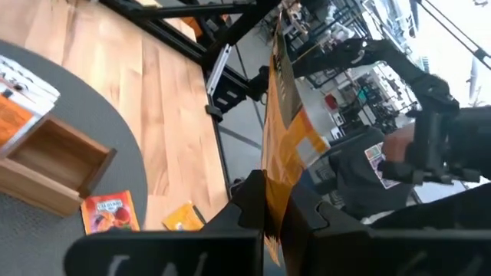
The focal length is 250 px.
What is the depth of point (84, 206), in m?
0.31
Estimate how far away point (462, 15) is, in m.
3.22
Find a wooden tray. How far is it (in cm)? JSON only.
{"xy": [54, 167], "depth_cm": 30.0}
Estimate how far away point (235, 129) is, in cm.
248.6
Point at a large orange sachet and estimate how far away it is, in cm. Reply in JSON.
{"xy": [108, 210], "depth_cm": 32.6}
